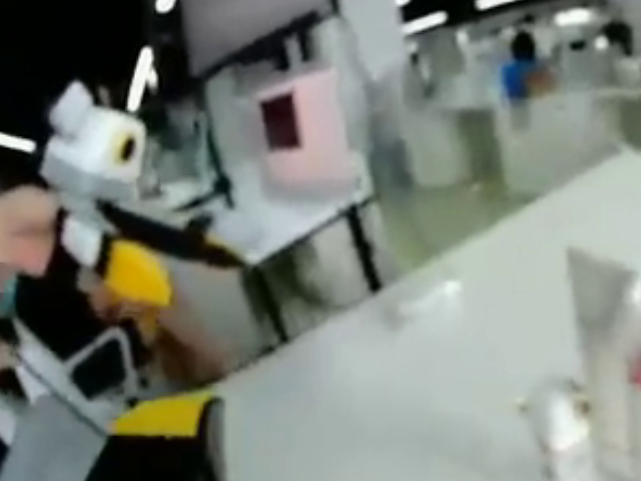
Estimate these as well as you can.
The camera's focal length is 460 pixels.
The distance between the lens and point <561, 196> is 85.7 cm.
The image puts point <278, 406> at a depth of 53.5 cm.
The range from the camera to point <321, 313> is 228.2 cm.
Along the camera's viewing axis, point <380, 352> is 56.9 cm out.
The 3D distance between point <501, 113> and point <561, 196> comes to 216.8 cm.
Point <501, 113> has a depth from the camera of 277.7 cm.
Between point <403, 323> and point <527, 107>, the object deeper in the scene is point <527, 107>.
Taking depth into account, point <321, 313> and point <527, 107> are 178.6 cm apart.
